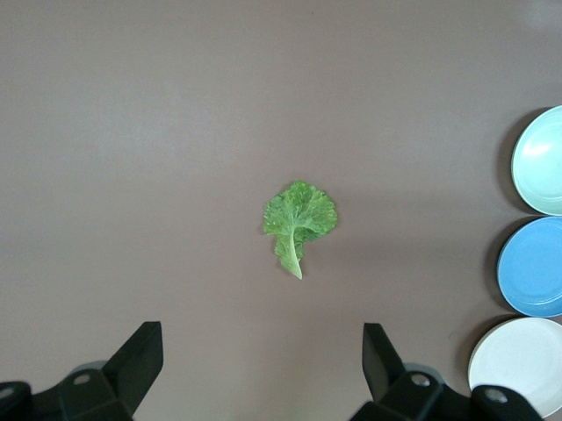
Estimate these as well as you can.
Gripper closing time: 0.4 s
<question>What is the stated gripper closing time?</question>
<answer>0.4 s</answer>
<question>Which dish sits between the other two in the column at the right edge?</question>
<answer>The blue dish sits between the pale green one and the white one.</answer>
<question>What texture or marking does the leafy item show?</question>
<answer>It has a crinkled surface with ruffled edges and a pale central rib.</answer>
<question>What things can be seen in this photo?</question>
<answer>A green lettuce leaf, three round dishes and two black gripper fingers are in view on a plain surface.</answer>
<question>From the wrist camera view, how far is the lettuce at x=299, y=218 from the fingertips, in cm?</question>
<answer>44.9</answer>
